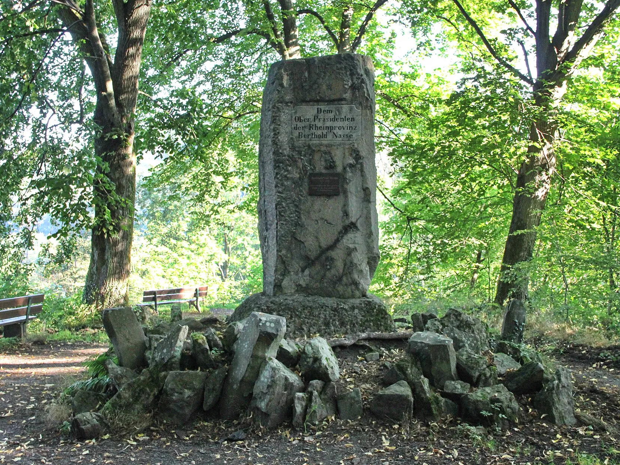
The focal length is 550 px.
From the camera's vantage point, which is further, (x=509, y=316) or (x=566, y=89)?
(x=566, y=89)

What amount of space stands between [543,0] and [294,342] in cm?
845

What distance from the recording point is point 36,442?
450cm

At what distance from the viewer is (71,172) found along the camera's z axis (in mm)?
8075

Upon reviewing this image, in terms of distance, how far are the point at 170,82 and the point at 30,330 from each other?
7205 mm

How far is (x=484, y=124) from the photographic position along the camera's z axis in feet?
32.1

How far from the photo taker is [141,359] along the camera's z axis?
5369mm

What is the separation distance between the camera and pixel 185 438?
14.5 feet

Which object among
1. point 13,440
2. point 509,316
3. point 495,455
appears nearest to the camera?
point 495,455

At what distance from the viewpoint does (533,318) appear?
974 centimetres

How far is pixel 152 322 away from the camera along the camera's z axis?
22.5 feet

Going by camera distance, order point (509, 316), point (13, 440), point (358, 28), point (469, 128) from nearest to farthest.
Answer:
1. point (13, 440)
2. point (509, 316)
3. point (469, 128)
4. point (358, 28)

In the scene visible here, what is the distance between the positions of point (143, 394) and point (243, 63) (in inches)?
462

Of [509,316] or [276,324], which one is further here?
[509,316]

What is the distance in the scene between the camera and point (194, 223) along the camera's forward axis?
70.8 feet

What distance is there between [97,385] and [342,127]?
147 inches

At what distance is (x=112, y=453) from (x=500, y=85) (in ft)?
24.0

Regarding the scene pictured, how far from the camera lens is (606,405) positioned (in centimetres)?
484

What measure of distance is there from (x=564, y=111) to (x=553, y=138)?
50cm

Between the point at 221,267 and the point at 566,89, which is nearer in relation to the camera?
the point at 566,89

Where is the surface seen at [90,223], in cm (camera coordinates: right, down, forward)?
(-337, -15, 862)

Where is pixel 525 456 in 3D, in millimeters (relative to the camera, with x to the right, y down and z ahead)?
(1516, 1578, 3830)

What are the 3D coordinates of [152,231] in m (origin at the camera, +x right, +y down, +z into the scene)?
(-8.95, -0.05, 31.80)
